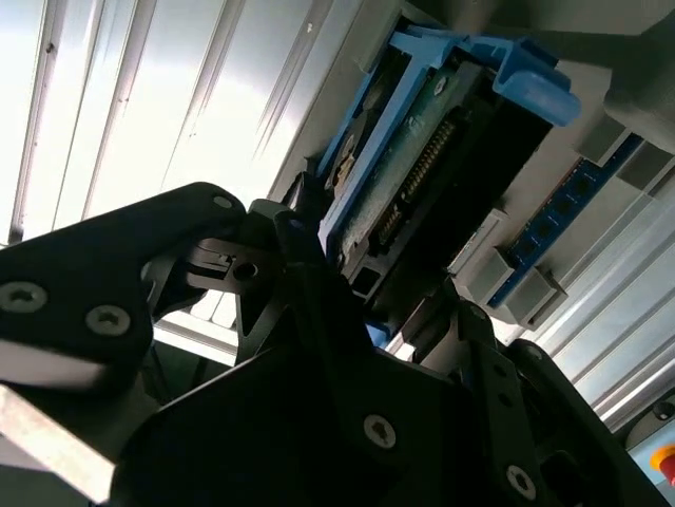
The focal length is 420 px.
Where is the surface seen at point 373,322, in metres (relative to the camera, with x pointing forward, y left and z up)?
(0.113, -0.010, -0.019)

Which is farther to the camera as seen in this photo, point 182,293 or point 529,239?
point 529,239

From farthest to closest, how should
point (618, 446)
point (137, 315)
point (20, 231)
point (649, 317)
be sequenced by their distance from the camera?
point (649, 317), point (20, 231), point (618, 446), point (137, 315)

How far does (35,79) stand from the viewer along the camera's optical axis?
23.0cm

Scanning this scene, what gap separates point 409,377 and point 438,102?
0.066 meters

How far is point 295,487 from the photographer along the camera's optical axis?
59 millimetres

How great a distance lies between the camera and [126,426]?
0.060m

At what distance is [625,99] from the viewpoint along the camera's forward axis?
107 millimetres

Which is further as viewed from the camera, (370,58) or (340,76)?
(340,76)

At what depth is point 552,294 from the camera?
10.77 inches

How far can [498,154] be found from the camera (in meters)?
0.095

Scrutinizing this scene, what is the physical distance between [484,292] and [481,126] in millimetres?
202

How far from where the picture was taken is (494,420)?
0.251ft

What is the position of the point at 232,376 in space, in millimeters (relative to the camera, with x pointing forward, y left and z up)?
(71, 17, -21)

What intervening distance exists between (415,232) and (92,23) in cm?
21.8

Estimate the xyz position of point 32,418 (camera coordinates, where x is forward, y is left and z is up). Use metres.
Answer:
(0.057, 0.042, -0.023)

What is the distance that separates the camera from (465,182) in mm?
99

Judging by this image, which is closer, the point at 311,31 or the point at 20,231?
the point at 311,31

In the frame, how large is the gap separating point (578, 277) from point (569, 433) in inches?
9.69

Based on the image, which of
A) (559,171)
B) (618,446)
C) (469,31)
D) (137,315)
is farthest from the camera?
(559,171)

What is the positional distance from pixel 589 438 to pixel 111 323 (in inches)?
3.88

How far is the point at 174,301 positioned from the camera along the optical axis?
94mm

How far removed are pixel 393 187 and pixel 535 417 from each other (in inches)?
2.60
